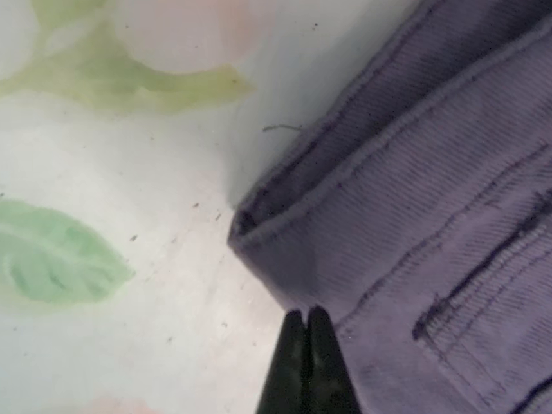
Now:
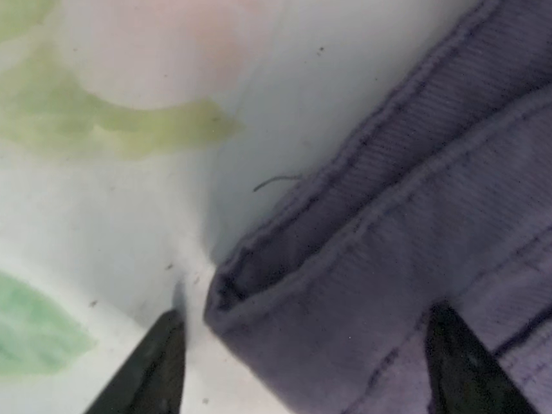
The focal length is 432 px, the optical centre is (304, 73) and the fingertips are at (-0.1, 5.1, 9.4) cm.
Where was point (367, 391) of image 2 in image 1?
[355, 309]
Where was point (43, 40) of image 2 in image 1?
[102, 19]
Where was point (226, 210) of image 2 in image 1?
[243, 156]
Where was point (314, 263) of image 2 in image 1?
[312, 195]
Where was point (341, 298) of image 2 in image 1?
[336, 218]
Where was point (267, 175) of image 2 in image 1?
[275, 123]
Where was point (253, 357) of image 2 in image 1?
[265, 271]
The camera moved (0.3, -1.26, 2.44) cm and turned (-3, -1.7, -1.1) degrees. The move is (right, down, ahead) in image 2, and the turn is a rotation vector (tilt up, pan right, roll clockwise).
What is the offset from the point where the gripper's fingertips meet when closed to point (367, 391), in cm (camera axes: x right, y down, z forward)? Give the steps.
In image 1: (355, 309)
Lens distortion: small
With the camera's turn undone = (355, 309) rotated by (3, 1.7, 1.1) degrees = (362, 282)
Parallax in y = 282 - 391 = -109 px
Pixels from centre = 282 - 73 = 209 px
Depth = (focal length * move down - pixels from centre * move ahead) / parallax = (432 * (-1.26) - 209 * 2.44) / (-109) = (-544.32 - 509.96) / (-109) = -1054.28 / (-109) = 9.7 cm
Right of the camera ~ 1.4 cm
Down from the camera ~ 6.6 cm
From the fingertips = (right, down, depth) - fingertips = (1.4, 6.6, 9.7) - (-0.1, 5.1, 9.4) = (1.5, 1.5, 0.3) cm
Is that point where the fingertips would close? maybe
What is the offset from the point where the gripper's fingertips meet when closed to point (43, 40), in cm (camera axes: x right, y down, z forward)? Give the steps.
In image 1: (102, 19)
Lens distortion: small
With the camera's turn undone = (102, 19) rotated by (3, 1.7, 1.1) degrees = (117, -7)
Parallax in x = 117 - 43 = 74 px
Pixels from centre = 117 - 304 = -187 px
Depth = (focal length * move right - pixels from centre * move ahead) / parallax = (432 * 0.3 - (-187) * 2.44) / 74 = (129.6 - (-456.28)) / 74 = 585.88 / 74 = 7.9 cm
Right of the camera = (x - centre x) * depth / focal length = (43 - 304) * 7.9 / 432 = -4.8 cm
Down from the camera = (y - centre y) * depth / focal length = (40 - 73) * 7.9 / 432 = -0.6 cm
From the fingertips = (right, down, depth) - fingertips = (-4.8, -0.6, 7.9) - (-0.1, 5.1, 9.4) = (-4.7, -5.7, -1.5) cm
Is that point where the fingertips would close? no
